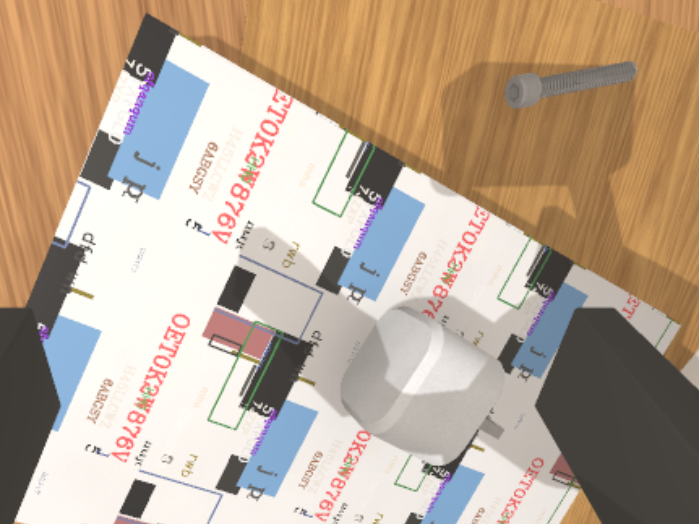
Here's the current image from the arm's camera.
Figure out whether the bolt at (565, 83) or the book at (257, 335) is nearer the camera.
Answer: book
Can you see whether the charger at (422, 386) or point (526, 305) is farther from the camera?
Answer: point (526, 305)
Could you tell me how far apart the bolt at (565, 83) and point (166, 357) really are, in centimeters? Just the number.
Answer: 18.8
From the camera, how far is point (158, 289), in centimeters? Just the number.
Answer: 16.6
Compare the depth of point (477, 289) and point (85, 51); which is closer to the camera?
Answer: point (85, 51)
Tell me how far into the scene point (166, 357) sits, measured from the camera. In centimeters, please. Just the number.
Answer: 17.1
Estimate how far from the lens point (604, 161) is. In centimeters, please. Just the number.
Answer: 26.9
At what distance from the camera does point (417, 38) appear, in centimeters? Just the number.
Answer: 22.5
